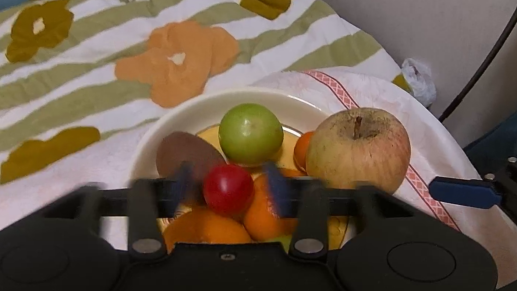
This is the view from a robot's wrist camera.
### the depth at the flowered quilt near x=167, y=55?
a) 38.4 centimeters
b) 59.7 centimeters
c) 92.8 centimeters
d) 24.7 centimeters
b

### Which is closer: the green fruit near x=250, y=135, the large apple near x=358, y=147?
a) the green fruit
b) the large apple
b

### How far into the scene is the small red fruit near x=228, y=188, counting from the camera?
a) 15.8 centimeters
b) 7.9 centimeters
a

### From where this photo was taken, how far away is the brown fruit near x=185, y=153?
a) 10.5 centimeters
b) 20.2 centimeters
b

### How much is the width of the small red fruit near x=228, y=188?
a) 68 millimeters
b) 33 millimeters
b

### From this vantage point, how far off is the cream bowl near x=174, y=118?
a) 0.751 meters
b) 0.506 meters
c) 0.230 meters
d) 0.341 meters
c

